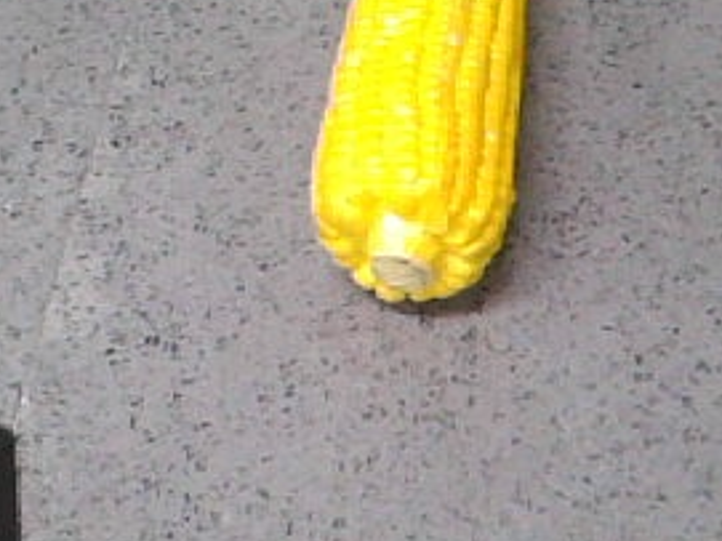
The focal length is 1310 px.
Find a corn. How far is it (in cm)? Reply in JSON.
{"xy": [411, 190], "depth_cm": 30.5}
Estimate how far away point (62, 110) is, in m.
0.383
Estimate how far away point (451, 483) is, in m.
0.305
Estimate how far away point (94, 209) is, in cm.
35.9
